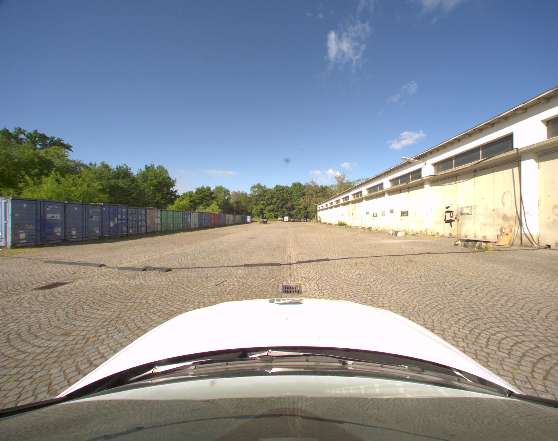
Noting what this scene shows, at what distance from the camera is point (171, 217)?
24912 mm

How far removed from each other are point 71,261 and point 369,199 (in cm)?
2545

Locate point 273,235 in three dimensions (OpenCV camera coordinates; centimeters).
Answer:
(-89, 144, 1921)

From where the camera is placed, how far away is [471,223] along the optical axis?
11.1 m

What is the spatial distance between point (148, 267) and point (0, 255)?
8661 millimetres

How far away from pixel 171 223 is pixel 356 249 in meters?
23.0

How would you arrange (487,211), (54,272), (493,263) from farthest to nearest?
(487,211) > (54,272) > (493,263)

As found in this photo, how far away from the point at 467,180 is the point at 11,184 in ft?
159

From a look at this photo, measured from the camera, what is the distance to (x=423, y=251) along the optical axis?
26.8ft

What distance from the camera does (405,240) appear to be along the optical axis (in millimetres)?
11530

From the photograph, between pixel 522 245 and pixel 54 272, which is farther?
pixel 522 245

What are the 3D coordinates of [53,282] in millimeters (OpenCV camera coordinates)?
(-6170, 1685, 5603)

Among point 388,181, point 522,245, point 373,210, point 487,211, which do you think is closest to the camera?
point 522,245

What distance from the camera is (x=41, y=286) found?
5282mm

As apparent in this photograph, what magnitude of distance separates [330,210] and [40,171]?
160 feet

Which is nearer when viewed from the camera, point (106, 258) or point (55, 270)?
point (55, 270)

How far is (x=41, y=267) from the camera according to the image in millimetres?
7017

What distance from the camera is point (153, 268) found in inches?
253

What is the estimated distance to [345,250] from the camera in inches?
365

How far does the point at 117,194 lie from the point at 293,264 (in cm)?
4692

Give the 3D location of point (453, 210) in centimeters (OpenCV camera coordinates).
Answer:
(1004, -52, 1231)

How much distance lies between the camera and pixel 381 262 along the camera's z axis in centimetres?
665
